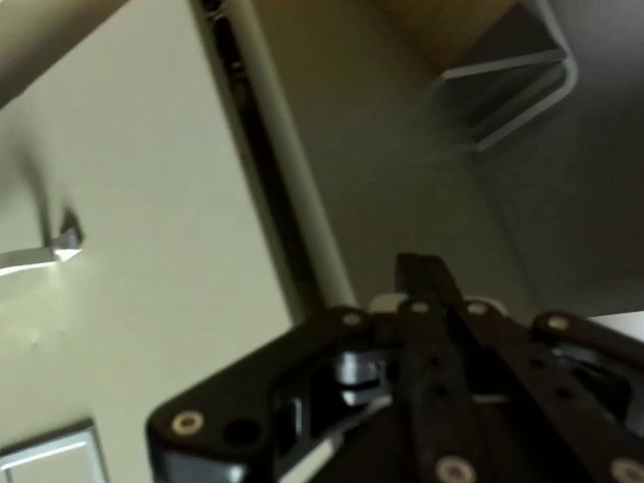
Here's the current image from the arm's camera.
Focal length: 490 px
From where the picture was taken, the point at 384,418 is about 91mm away.
As far as I can tell, the point at 603,355 is 108mm from the camera.
The estimated depth of the point at 453,407 from the camera is 83mm.
The depth of the point at 626,325 is 692mm.
